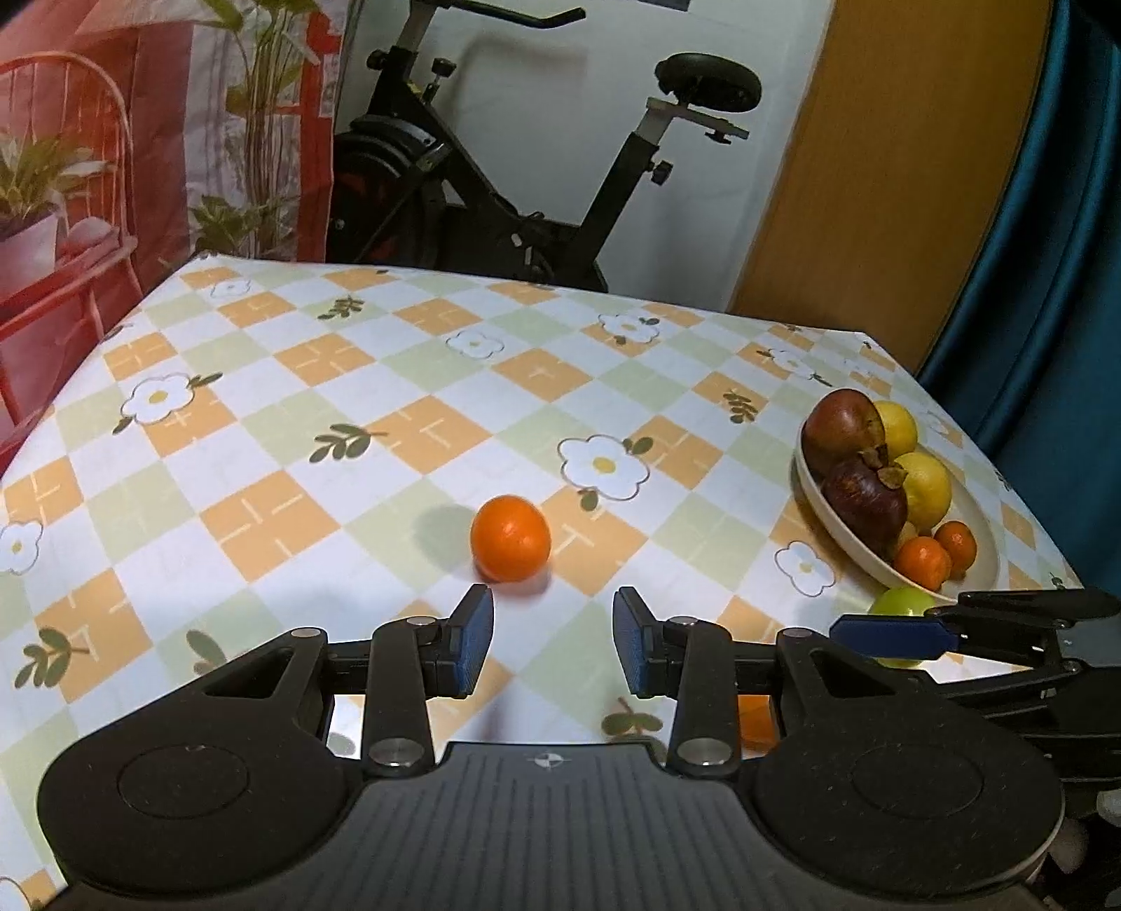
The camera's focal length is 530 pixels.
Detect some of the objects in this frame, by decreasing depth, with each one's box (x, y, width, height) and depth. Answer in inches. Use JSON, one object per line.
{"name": "black exercise bike", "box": [327, 0, 435, 291], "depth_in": 39.7}
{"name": "yellow lemon", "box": [874, 400, 45, 60], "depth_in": 13.3}
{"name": "yellow lemon", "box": [896, 452, 55, 82], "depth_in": 11.2}
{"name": "orange fruit", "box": [935, 521, 42, 57], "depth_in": 11.2}
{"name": "white fruit bowl", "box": [794, 432, 206, 173], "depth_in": 11.1}
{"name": "orange fruit", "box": [893, 536, 59, 55], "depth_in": 10.0}
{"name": "green apple", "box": [869, 586, 68, 83], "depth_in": 8.8}
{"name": "orange fruit", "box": [470, 495, 81, 87], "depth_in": 8.7}

